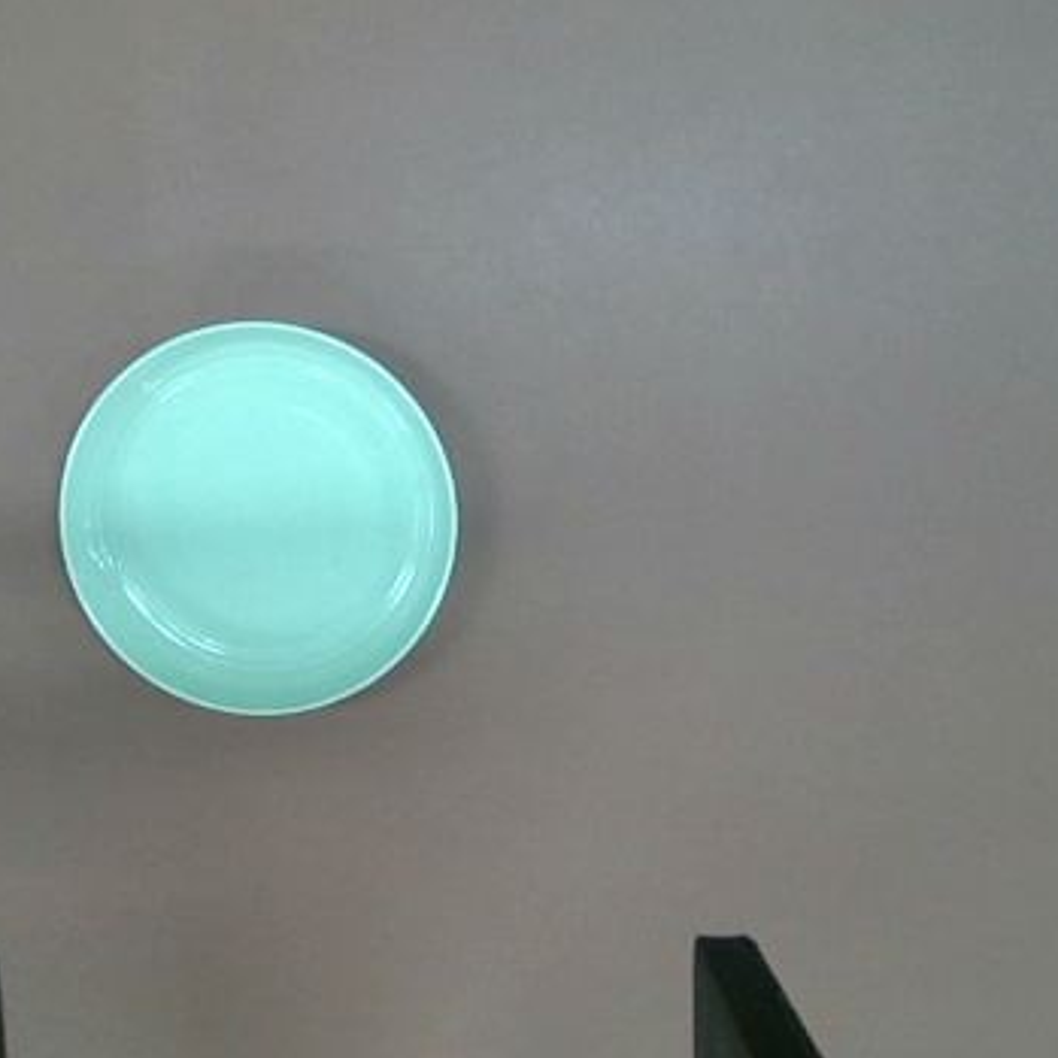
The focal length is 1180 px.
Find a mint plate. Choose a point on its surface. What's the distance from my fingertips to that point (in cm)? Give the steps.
Where the fingertips would meet: pixel (348, 959), depth: about 16.4 cm
Mint plate: pixel (256, 516), depth: about 60.6 cm
Ahead = object depth - fingertip depth = 60.6 - 16.4 = 44.2 cm
Right of the fingertips: about -7.6 cm
Down from the fingertips: about -6.8 cm
Total distance = sqrt(ahead^2 + right^2 + down^2) = sqrt(44.2^2 + (-7.6)^2 + (-6.8)^2) = 45.4 cm
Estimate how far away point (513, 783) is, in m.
0.631
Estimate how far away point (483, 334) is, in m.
0.594
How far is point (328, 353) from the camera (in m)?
0.580
